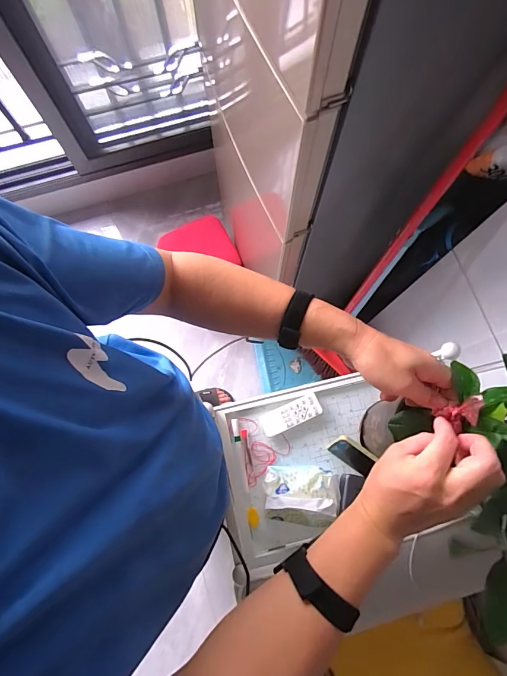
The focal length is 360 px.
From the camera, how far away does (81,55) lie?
1.14 m

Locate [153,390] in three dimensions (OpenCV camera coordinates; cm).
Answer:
(-10.7, 5.6, 38.4)

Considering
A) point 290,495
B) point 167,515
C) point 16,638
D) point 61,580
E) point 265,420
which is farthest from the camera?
point 265,420

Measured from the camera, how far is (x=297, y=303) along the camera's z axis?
406 mm

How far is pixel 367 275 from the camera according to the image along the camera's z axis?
2.634ft

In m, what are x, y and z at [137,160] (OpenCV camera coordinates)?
(-0.475, -0.725, 1.474)

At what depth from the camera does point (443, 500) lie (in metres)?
0.32

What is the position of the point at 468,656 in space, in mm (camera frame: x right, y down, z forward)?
(512, 759, 858)

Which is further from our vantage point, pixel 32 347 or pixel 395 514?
pixel 395 514

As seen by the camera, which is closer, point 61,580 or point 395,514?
point 61,580

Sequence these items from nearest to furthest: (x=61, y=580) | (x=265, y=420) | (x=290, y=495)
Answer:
1. (x=61, y=580)
2. (x=290, y=495)
3. (x=265, y=420)

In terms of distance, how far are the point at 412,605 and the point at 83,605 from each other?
73.7cm

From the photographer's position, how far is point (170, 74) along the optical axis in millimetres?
1261

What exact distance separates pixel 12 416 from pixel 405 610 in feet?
2.72

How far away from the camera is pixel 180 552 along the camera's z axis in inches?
13.88

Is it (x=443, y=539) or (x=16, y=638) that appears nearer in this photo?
(x=16, y=638)

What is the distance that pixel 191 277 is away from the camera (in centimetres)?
40.2

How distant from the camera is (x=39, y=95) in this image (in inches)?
46.50

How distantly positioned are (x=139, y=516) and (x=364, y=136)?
61.7cm

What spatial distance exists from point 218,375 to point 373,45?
1142 mm

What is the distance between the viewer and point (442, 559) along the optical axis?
0.72 metres

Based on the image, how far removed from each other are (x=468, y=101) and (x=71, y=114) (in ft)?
4.21

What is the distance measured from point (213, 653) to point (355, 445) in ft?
1.35
